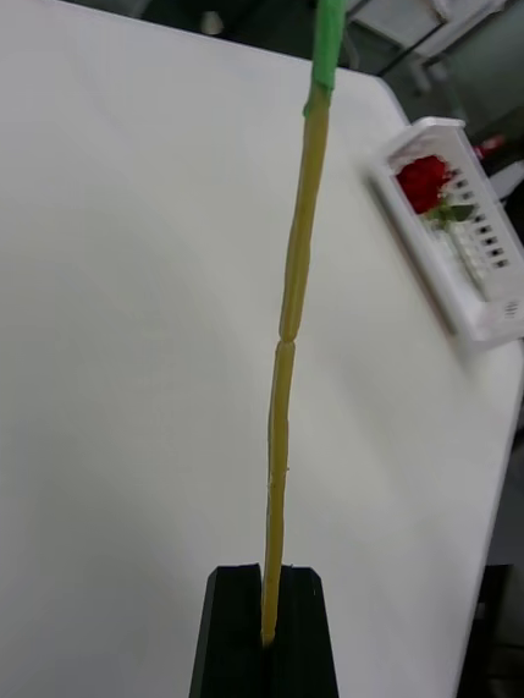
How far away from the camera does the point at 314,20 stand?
3.071m

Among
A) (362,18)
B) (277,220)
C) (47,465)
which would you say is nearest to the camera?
(47,465)

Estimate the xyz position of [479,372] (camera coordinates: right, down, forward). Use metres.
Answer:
(0.377, 0.040, 0.825)

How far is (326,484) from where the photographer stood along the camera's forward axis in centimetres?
42.8

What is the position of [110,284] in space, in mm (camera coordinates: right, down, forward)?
(-107, -46, 338)

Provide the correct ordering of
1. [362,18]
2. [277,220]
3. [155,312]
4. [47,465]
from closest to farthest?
1. [47,465]
2. [155,312]
3. [277,220]
4. [362,18]

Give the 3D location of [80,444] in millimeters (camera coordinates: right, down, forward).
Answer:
(-107, 56, 283)

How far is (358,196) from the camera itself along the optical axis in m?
0.712

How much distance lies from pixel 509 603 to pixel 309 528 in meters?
1.876

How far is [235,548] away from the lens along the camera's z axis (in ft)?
1.101

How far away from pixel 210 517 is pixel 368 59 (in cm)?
395.0

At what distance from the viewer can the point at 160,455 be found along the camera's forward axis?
31.9 centimetres

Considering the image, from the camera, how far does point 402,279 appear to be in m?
0.720

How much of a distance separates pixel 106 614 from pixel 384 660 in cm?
26.3

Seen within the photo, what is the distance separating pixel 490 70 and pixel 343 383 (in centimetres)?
523.8

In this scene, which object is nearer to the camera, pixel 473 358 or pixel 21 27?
pixel 21 27

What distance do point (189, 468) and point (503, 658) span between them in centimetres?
185.7

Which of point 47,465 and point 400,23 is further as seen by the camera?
point 400,23

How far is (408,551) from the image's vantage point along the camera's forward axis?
483 millimetres

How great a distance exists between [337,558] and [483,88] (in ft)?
17.763

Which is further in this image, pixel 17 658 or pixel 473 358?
pixel 473 358

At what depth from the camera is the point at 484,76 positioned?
14.830 ft

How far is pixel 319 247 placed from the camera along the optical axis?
571mm
